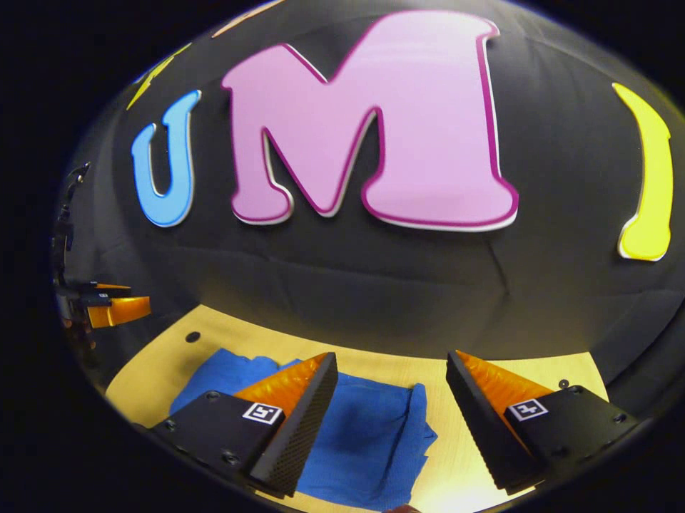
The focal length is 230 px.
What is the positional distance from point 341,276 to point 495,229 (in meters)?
0.208

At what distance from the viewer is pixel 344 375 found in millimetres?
352

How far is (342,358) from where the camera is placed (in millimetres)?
414

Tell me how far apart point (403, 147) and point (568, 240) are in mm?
219

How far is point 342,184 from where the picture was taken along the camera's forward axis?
22.0 cm

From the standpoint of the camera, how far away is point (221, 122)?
24.4 cm

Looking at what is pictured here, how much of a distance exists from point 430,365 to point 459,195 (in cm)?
34.7

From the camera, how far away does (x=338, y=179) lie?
22.0cm

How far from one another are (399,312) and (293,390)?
0.254 meters

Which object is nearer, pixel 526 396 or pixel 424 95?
pixel 526 396

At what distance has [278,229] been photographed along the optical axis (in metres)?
0.303

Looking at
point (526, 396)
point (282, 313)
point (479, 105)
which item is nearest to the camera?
point (526, 396)

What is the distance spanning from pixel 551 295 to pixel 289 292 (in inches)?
16.27

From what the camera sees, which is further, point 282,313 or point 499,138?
point 282,313

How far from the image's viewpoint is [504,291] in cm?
23.4

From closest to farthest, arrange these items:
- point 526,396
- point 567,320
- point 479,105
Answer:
point 526,396 → point 479,105 → point 567,320

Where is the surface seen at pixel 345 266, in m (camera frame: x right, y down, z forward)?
(0.004, 0.015, 0.300)

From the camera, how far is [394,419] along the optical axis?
0.250m

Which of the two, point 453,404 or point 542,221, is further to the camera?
point 453,404

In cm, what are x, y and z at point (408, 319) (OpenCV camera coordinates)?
(9.8, 11.0, 32.5)

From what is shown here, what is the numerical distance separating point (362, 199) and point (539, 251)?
0.210m

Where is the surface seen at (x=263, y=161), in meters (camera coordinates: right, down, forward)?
(-0.098, -0.127, 0.240)

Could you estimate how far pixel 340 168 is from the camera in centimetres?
21.3
